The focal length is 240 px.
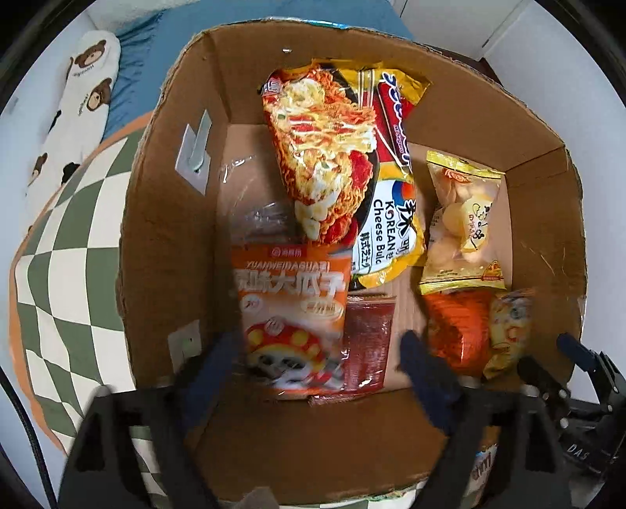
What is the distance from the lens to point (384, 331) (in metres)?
0.17

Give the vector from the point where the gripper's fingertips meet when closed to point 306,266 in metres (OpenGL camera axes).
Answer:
(-0.003, 0.033, -0.011)

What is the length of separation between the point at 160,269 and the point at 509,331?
26.2 cm

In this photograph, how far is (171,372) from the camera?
0.315 feet

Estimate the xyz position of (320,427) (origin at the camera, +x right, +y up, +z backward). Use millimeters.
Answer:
(6, -112, -137)

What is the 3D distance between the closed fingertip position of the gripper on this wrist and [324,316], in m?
0.01

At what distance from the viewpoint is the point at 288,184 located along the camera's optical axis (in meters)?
0.13

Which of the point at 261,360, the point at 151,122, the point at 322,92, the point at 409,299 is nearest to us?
the point at 151,122

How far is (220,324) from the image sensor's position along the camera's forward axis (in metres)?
0.17

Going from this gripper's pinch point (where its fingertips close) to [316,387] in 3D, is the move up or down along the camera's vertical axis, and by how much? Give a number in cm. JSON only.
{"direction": "down", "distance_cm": 5.1}

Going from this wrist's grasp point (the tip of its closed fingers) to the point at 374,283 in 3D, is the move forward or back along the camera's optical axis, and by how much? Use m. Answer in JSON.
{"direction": "forward", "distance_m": 0.049}

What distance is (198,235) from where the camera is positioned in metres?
0.14

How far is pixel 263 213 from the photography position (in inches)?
6.91

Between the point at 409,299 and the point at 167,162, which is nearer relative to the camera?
the point at 167,162

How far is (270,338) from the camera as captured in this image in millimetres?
144

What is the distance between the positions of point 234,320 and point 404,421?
0.15 meters

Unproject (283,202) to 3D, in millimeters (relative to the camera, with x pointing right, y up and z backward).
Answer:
(-22, 47, -178)

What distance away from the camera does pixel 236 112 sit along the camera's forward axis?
0.510ft

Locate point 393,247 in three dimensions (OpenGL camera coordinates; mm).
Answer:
(53, 11, -152)

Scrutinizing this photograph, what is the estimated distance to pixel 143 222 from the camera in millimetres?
81

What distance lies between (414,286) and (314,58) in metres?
0.19

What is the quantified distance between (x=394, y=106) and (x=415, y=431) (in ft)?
0.68

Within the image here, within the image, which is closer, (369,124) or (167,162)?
(167,162)

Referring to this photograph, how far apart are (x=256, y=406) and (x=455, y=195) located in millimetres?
228

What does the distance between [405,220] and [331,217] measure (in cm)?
5.1

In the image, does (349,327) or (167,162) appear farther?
(349,327)

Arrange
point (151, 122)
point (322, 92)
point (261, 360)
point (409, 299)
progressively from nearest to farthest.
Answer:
1. point (151, 122)
2. point (322, 92)
3. point (261, 360)
4. point (409, 299)
